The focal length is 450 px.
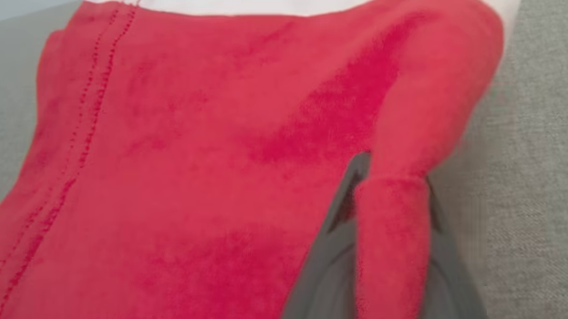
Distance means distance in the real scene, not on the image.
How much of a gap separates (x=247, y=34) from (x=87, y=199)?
64mm

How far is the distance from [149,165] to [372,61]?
0.068m

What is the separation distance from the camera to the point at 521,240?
121 millimetres

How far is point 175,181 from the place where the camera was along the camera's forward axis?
13.3 centimetres

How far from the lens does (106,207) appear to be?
0.140 meters

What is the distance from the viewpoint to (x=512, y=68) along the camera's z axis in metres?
0.159

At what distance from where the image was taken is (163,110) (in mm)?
135

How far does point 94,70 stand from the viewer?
14.4cm

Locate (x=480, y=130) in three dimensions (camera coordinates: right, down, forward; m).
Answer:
(0.068, -0.009, 0.147)

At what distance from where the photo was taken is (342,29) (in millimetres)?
115

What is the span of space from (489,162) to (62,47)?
0.453 ft

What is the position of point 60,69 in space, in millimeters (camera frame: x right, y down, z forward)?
(-64, -27, 149)

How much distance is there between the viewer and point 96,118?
0.142 meters

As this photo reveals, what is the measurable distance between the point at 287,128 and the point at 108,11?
0.234 feet

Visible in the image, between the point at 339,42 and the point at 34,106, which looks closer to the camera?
the point at 339,42

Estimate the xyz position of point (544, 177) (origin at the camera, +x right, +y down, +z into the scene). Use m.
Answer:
(0.081, 0.007, 0.128)

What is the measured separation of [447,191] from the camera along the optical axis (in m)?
0.139

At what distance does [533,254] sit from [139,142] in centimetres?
11.5

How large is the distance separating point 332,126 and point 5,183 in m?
0.178
